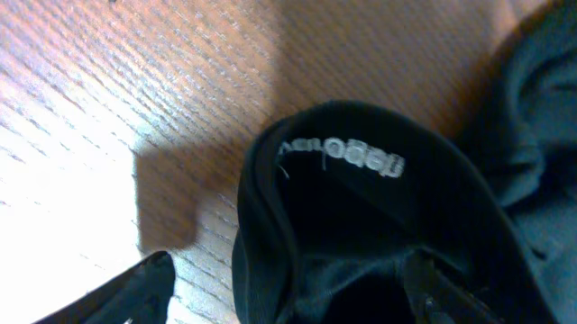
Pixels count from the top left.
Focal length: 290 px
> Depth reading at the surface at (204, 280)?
112 millimeters
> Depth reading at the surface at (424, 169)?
87 millimeters
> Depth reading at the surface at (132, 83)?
93 millimeters
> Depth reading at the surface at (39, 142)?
90 millimeters
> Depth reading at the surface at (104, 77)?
91 millimeters
